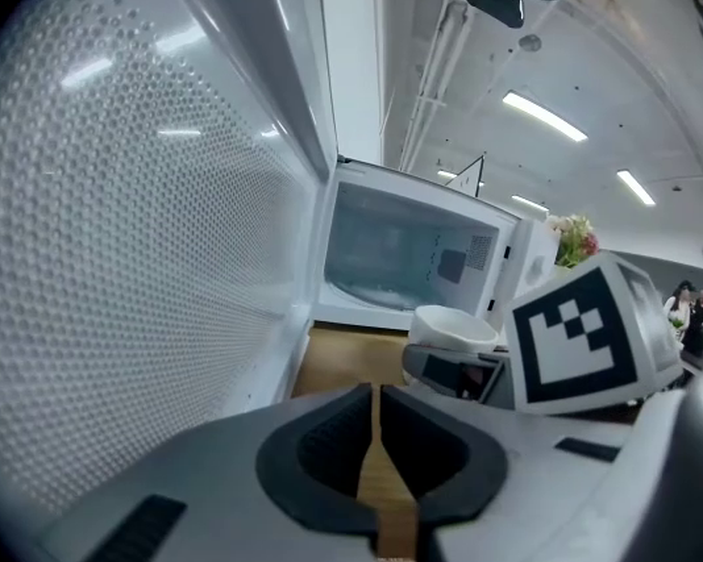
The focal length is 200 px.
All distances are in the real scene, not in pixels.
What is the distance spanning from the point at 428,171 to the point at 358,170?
534.9 cm

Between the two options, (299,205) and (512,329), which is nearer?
(512,329)

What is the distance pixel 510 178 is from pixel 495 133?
1.829 meters

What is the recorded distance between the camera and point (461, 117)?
280.3 cm

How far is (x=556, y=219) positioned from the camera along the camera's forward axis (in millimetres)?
294

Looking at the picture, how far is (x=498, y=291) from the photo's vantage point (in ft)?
1.021

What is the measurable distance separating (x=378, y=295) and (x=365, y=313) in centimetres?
9.1

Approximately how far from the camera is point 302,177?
0.494 feet

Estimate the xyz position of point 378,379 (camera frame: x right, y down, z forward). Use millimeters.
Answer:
(30, 118, 220)

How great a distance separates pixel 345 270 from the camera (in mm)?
544

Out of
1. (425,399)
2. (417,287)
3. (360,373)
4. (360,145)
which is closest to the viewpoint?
(425,399)

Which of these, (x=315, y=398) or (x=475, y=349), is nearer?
(x=315, y=398)

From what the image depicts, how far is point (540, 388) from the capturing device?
0.194 feet

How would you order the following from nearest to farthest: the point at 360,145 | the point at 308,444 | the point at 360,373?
the point at 308,444 → the point at 360,373 → the point at 360,145

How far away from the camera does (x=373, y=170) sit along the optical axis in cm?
25.3

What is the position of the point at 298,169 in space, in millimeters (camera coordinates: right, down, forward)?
(-41, -83, 137)

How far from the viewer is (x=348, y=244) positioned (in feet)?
1.757

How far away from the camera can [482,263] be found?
323 millimetres

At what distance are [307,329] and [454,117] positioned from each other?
15.172ft

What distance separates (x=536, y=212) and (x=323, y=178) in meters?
6.867

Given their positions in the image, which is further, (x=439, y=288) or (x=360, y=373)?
(x=439, y=288)

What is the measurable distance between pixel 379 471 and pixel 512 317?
146mm

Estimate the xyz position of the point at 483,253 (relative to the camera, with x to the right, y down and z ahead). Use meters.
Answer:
(0.246, -0.054, 0.322)
